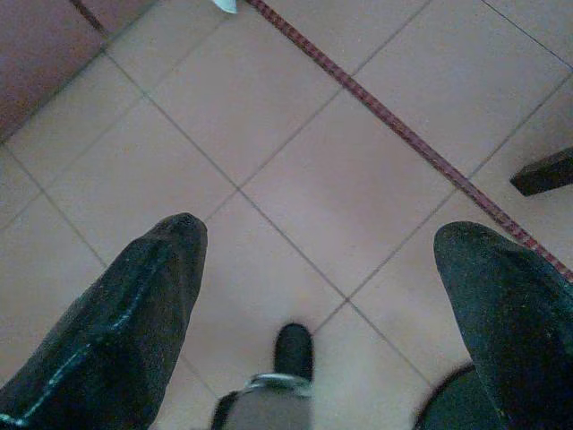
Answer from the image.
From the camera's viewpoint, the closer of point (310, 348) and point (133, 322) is point (133, 322).
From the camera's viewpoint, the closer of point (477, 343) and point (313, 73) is point (477, 343).
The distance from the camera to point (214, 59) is 31 in.
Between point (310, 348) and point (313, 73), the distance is 22 in.
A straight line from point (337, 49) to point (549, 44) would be 18 in long.
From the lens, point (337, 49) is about 30 in away.
